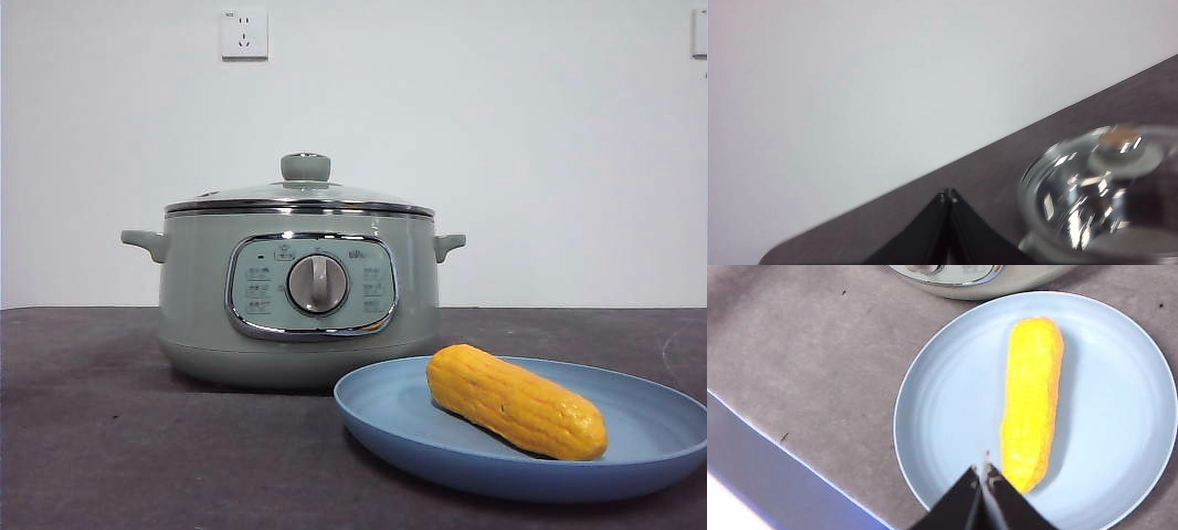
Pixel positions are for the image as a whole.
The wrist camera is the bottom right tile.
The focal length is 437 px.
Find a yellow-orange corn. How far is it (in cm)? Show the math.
Pixel: (1033, 400)
Endpoints: (1004, 402), (1058, 407)
Apparent span = √((1058 - 1004)² + (407 - 402)²) = 54 px
Real span ≈ 3.8 cm
Depth = focal length · real span / apparent span = 437 · 3.8 / 54 = 30.8 cm
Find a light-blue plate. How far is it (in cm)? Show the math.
Pixel: (1122, 404)
Endpoints: (902, 380), (1175, 439)
Apparent span = √((1175 - 902)² + (439 - 380)²) = 279 px
Real span ≈ 20.0 cm
Depth = focal length · real span / apparent span = 437 · 20.0 / 279 = 31.3 cm
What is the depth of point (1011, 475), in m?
0.283
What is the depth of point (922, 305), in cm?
41.2
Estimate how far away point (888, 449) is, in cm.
34.7
